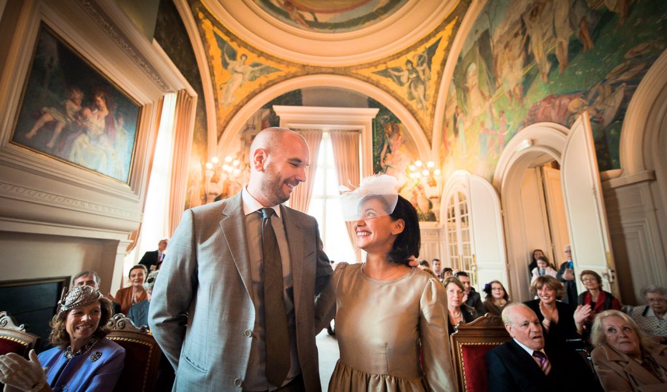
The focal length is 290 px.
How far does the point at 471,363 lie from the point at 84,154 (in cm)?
502

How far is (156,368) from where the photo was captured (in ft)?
6.58

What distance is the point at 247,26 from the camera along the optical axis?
8367 mm

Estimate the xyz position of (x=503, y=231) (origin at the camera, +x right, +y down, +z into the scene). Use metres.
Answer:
(3.68, 0.76, 6.17)

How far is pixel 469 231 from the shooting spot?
7023 millimetres

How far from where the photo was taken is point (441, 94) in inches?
372

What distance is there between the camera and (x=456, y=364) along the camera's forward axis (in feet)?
7.24

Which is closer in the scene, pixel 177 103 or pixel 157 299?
pixel 157 299

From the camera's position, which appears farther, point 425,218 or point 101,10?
point 425,218

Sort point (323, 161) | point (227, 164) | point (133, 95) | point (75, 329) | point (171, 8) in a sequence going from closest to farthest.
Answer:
point (75, 329) < point (133, 95) < point (171, 8) < point (227, 164) < point (323, 161)

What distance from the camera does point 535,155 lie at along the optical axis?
5.71 m

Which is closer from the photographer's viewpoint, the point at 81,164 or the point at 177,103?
the point at 81,164

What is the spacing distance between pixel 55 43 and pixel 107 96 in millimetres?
897

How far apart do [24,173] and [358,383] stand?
12.9 ft

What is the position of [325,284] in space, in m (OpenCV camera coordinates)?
(-0.05, 0.50, 1.62)

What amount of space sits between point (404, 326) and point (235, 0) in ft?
29.8

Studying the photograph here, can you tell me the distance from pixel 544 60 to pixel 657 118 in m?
2.33

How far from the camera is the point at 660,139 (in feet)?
11.6

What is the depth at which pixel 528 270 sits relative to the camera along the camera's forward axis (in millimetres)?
6094

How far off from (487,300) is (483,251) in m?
2.58

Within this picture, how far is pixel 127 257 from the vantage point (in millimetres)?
5281

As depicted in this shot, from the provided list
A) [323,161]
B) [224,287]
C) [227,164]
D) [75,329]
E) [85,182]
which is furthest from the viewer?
[323,161]

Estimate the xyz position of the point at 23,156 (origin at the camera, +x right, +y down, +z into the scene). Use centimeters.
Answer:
(-322, -41, 296)
